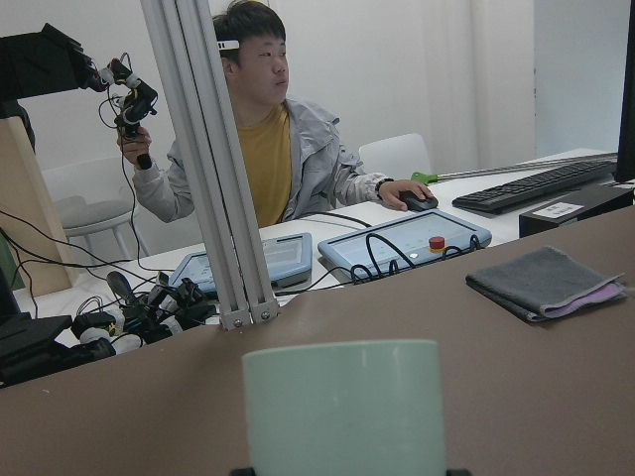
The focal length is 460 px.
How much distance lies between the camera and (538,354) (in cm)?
41.6

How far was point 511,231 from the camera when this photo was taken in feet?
3.13

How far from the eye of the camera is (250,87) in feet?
4.01

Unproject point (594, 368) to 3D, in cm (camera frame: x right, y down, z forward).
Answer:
(23.3, 10.8, 38.8)

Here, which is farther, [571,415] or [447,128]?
[447,128]

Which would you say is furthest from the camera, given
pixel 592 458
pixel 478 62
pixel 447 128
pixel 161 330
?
pixel 447 128

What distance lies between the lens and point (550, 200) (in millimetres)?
1090

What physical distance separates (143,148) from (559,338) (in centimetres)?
112.6

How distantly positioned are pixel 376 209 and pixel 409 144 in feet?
3.06

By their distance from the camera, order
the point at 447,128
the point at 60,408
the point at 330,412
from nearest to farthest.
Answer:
1. the point at 330,412
2. the point at 60,408
3. the point at 447,128

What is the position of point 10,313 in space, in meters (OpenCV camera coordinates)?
(-0.474, 0.113, 0.709)

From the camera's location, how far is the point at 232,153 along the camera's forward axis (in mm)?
490

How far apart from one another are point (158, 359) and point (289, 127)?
95.5 centimetres

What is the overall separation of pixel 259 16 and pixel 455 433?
108.8 cm

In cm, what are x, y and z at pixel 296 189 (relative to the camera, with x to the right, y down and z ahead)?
(-6.5, -15.2, 137.4)

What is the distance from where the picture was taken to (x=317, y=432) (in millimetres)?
120

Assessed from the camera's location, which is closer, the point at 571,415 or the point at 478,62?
the point at 571,415

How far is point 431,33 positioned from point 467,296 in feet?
7.54

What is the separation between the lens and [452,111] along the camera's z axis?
2470mm

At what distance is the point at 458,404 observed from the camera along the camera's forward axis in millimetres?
376

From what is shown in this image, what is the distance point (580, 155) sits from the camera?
1403 mm

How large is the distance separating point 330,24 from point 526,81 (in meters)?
1.02

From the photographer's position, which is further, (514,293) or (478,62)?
(478,62)
